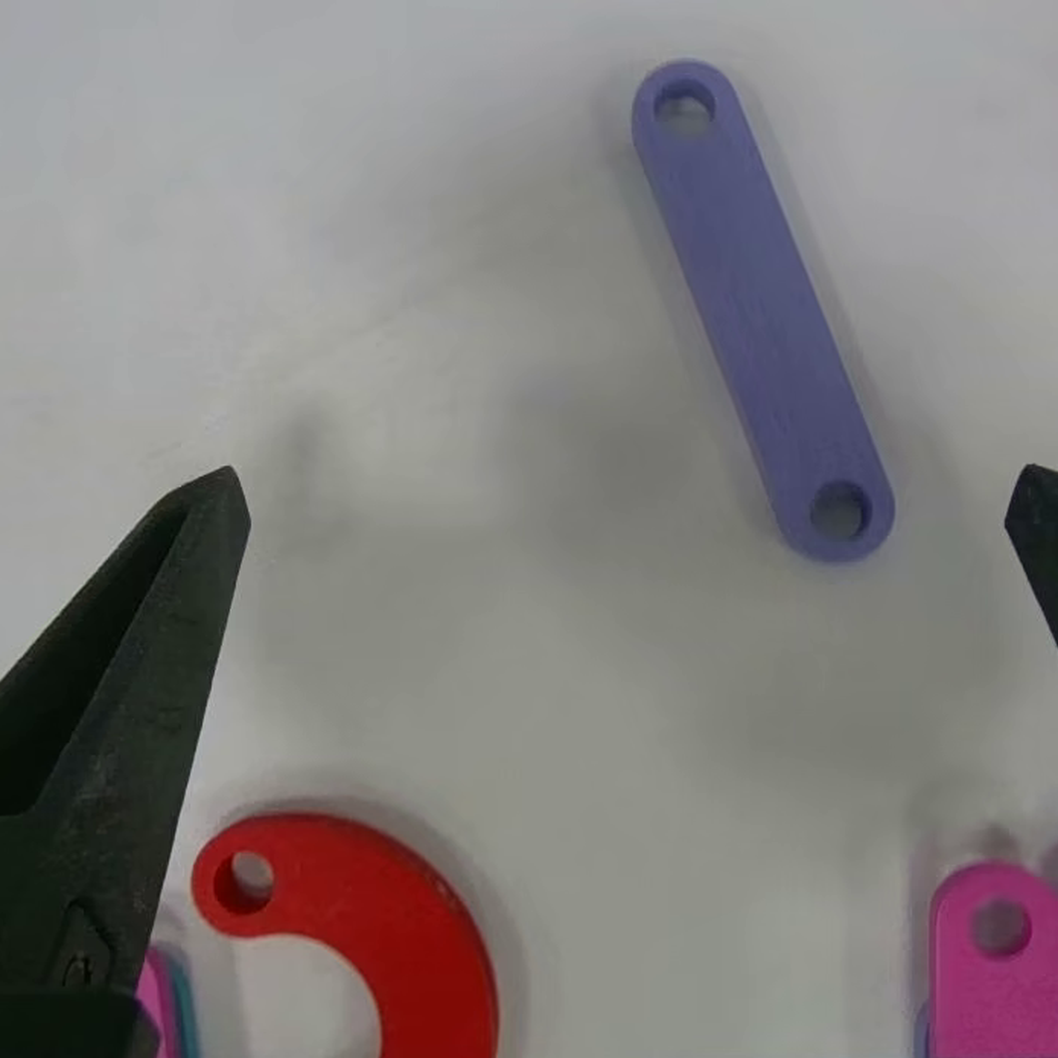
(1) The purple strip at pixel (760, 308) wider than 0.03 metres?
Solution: no
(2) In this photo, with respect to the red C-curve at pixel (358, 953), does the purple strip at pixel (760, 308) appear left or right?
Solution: right
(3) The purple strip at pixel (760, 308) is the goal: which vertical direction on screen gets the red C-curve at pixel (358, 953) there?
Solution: up
